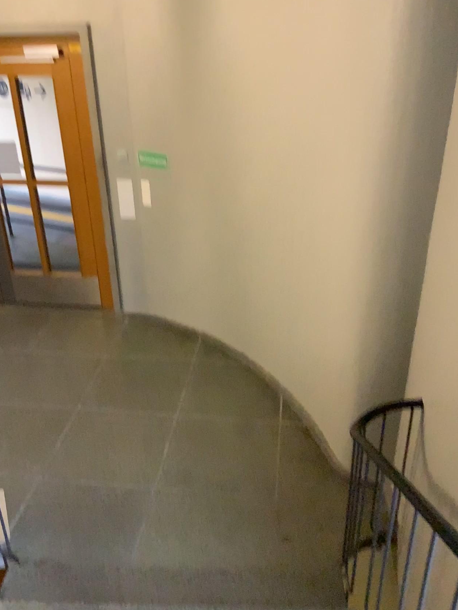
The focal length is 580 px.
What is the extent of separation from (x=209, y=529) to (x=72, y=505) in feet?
2.71

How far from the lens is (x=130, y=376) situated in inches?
180

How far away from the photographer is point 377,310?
3.02 metres

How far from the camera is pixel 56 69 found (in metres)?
4.53

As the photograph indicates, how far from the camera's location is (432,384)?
258 cm

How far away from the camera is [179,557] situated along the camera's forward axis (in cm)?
310

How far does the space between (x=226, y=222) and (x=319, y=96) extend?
1417 millimetres

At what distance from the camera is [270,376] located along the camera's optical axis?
175 inches

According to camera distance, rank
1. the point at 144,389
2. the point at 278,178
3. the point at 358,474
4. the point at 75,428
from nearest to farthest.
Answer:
1. the point at 358,474
2. the point at 278,178
3. the point at 75,428
4. the point at 144,389

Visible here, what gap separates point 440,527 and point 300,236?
2026 millimetres

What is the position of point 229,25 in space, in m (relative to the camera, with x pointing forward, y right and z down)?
(3.62, 0.00, -1.76)

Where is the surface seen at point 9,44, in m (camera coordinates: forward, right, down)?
(4.42, -1.70, -2.02)

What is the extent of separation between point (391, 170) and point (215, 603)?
7.04 feet

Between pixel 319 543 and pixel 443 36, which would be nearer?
pixel 443 36

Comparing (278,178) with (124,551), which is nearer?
(124,551)

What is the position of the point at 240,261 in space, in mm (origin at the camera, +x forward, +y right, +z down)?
(4315, 82, -326)

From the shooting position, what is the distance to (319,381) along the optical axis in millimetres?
3701

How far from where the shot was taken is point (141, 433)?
3.99 m

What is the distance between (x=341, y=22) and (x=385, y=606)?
2584 millimetres

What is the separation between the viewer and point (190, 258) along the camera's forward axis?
472 cm

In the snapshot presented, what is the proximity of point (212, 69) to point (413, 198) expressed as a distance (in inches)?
73.4

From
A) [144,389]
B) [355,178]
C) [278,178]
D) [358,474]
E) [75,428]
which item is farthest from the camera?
[144,389]
